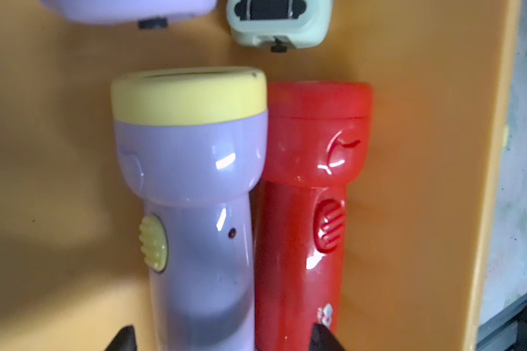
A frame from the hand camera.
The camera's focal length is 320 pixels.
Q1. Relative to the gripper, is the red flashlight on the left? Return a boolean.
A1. false

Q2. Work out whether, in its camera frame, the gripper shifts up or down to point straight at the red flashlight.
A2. up

